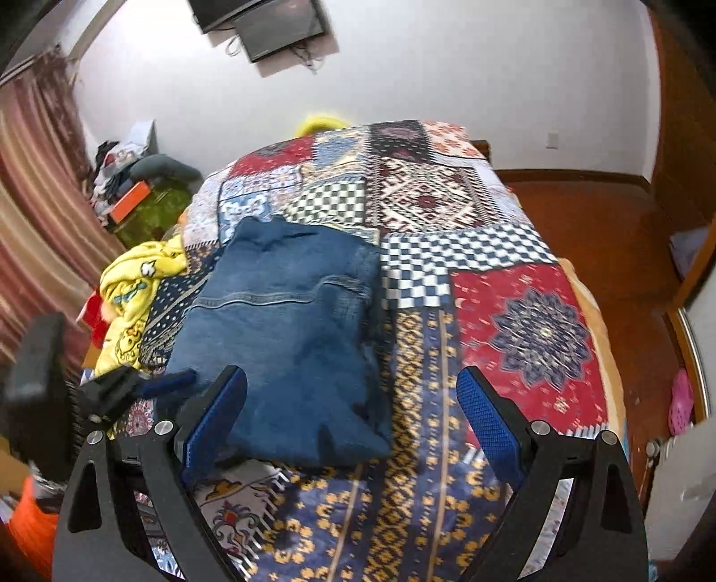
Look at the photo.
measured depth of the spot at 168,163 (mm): 1219
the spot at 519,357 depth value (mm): 222
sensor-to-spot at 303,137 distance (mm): 672
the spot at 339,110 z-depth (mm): 1137
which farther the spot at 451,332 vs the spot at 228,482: spot at 451,332
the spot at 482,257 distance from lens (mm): 334
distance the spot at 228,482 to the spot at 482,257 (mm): 391
